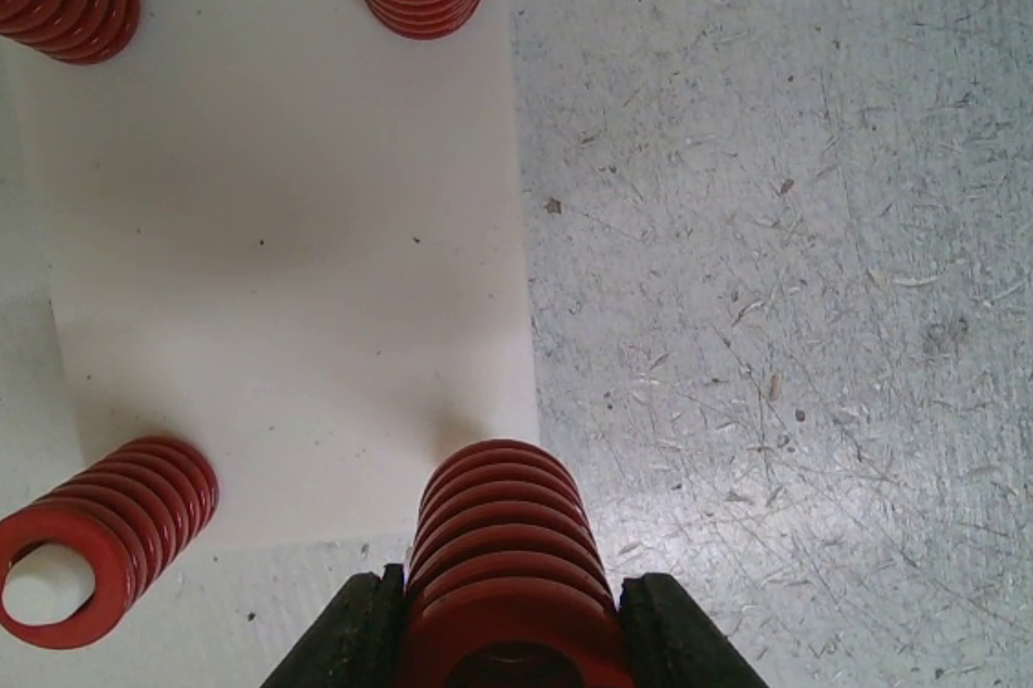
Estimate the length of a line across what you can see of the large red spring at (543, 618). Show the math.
Physical size: about 2.5 cm
Opposite edges: (408, 618), (617, 618)
Apparent size = 617 - 408 = 209 px
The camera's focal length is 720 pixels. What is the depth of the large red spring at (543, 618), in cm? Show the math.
Distance = focal length * physical size / apparent size = 720 * 2.5 / 209 = 8.6 cm
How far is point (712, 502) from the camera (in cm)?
21.3
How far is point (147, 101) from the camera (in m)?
0.170
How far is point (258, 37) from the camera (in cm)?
16.8
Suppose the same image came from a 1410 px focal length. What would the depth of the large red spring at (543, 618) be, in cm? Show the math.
Distance = focal length * physical size / apparent size = 1410 * 2.5 / 209 = 16.9 cm
